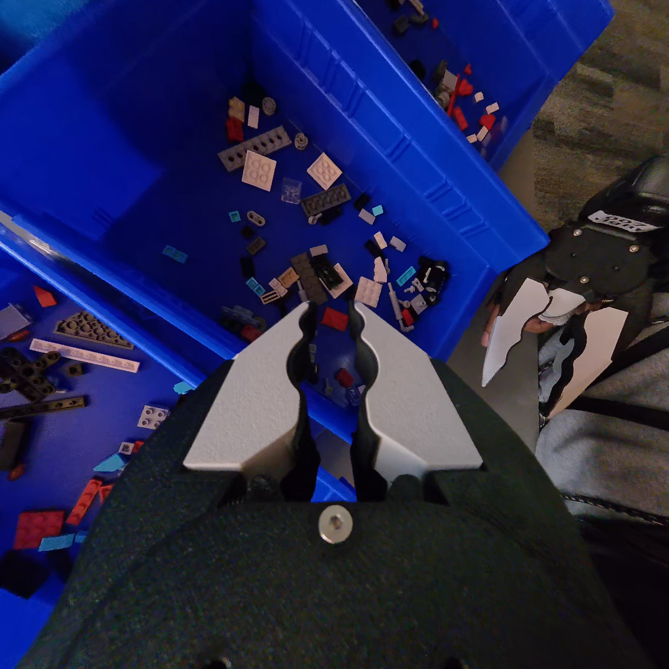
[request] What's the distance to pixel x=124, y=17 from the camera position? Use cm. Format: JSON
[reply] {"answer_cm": 13.4}
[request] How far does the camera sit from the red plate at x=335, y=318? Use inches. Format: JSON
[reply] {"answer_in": 10.3}
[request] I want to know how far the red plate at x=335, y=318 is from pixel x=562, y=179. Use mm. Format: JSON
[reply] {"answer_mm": 1994}
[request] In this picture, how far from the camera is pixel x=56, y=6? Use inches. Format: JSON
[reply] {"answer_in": 4.8}
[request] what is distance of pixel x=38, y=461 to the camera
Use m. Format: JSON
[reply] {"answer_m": 0.195}
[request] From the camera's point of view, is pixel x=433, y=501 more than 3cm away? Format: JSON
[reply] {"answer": true}
